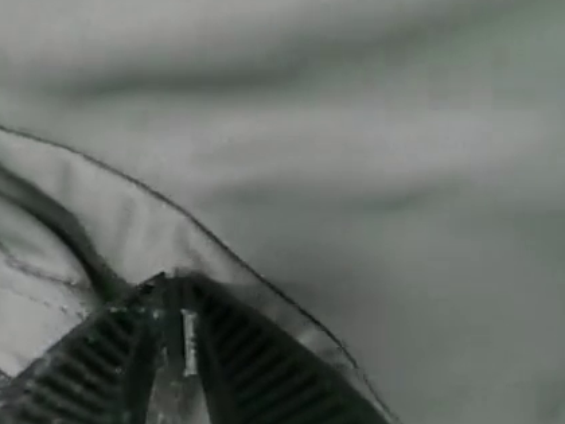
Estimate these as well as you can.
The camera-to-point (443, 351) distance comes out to 13.2 centimetres.
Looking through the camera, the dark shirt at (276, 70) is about 10.4 centimetres away.
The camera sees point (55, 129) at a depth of 11.0 centimetres.
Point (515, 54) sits 10.4 centimetres from the camera.
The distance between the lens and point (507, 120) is 10.8 centimetres.
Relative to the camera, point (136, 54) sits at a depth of 10.1 centimetres.
